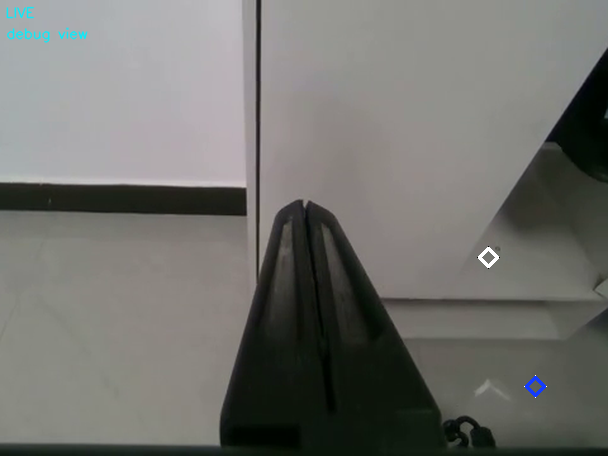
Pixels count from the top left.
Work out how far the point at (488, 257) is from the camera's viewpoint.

0.52 metres.

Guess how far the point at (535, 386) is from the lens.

0.56 metres.

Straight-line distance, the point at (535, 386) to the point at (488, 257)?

0.20 metres.

